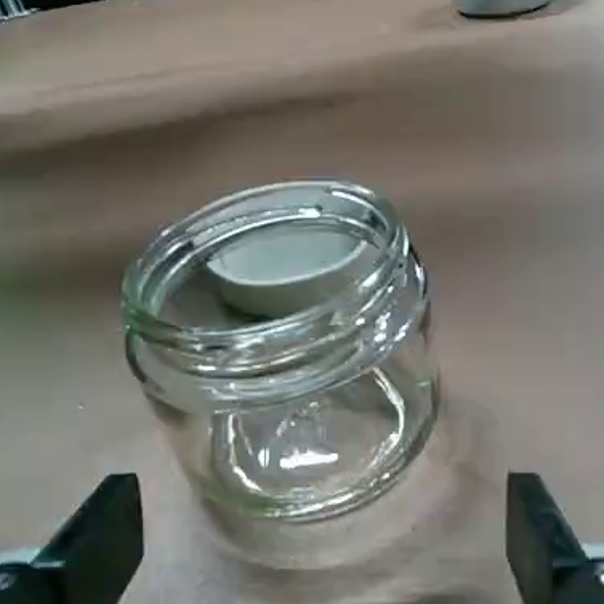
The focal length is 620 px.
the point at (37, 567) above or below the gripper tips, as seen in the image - below
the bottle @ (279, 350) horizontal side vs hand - left
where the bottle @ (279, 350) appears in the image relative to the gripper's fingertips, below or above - above
